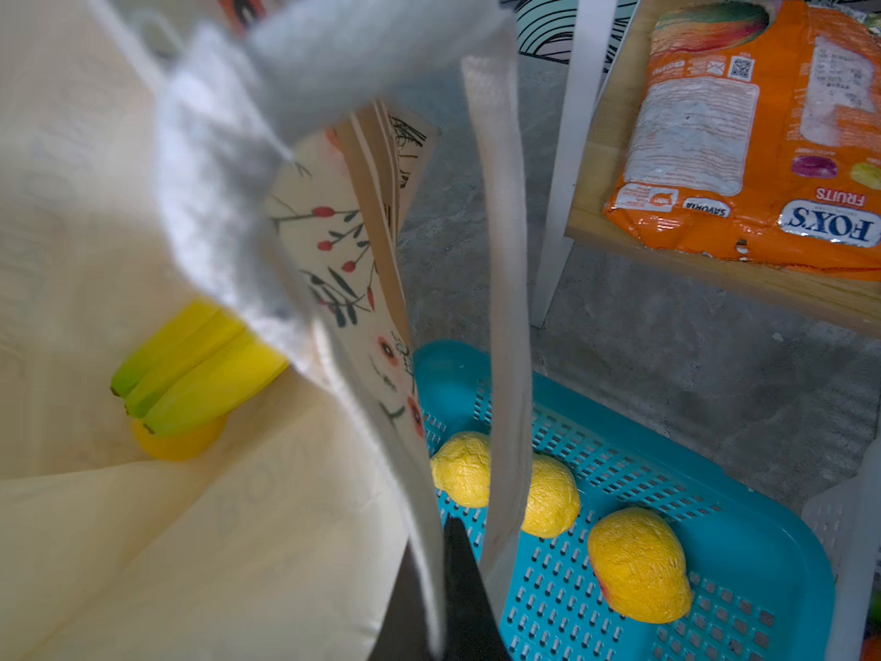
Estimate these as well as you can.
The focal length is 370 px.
From the camera's view, is the claim 'the lemon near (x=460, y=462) is not right of the dull yellow fruit near (x=632, y=545)' mistaken?
no

After mirroring the image horizontally, which of the two has the larger x coordinate, the lemon or the dull yellow fruit near (x=632, y=545)?
the lemon

